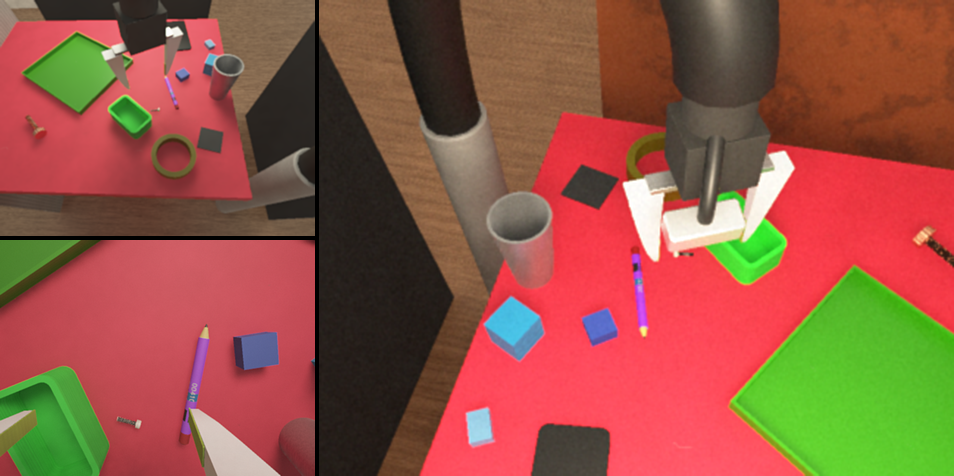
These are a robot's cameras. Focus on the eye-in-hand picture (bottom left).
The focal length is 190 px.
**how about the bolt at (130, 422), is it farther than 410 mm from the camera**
Nope

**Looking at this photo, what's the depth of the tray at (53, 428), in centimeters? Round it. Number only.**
19

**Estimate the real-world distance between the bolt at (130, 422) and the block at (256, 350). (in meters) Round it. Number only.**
0.13

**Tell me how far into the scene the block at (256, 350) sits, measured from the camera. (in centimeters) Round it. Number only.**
17

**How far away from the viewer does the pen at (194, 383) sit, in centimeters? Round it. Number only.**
18

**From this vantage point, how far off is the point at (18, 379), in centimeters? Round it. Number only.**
19

